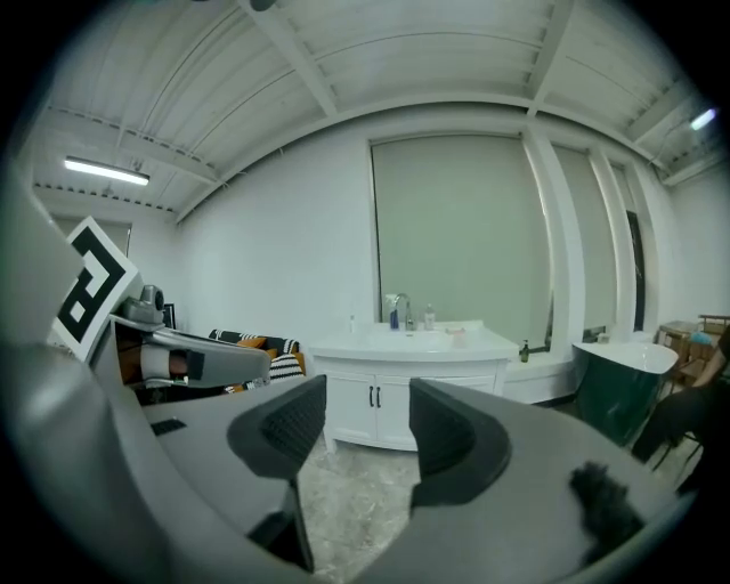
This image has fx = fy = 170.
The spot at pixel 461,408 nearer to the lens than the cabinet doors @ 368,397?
Yes.

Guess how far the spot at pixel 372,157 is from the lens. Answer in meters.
~1.402 m.

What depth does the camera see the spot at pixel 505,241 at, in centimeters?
~115.4 cm.

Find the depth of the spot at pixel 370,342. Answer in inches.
~35.8 in.

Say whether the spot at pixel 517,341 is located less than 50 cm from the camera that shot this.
No.

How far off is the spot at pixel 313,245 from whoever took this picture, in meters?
~1.404 m.

